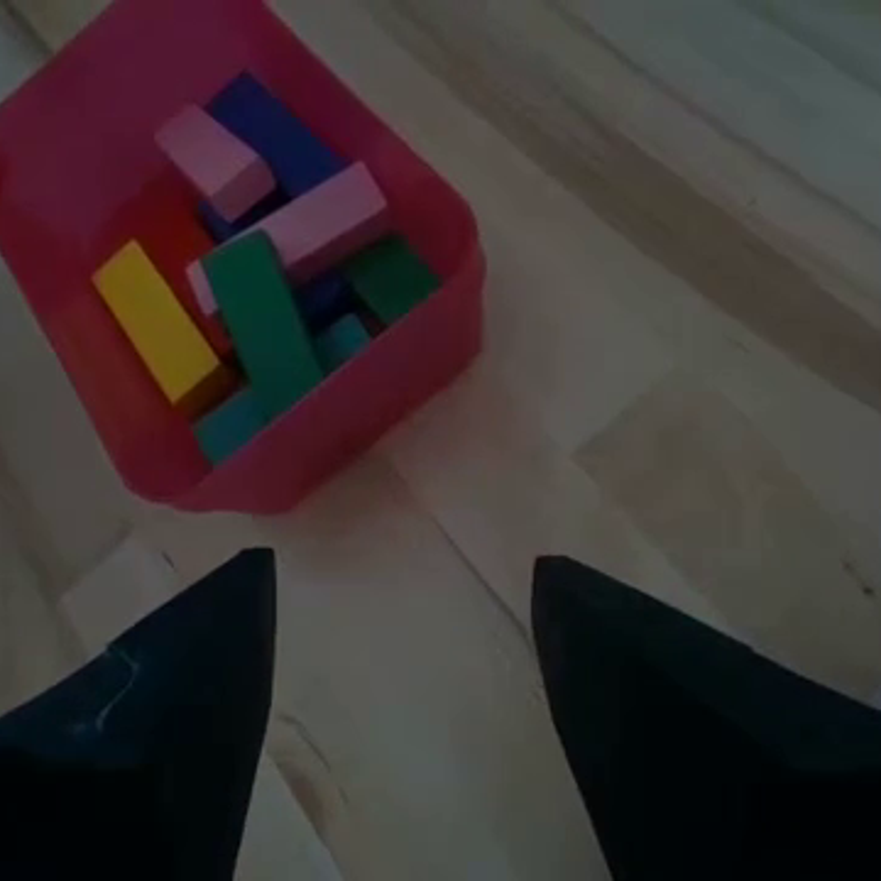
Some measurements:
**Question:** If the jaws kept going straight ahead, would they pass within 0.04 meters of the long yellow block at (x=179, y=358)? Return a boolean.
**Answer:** false

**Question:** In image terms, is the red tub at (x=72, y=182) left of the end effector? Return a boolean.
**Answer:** true

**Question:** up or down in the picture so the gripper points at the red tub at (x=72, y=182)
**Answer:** up

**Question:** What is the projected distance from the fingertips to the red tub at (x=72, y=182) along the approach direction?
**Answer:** 0.253 meters

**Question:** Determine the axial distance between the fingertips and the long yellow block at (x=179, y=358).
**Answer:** 0.196 meters

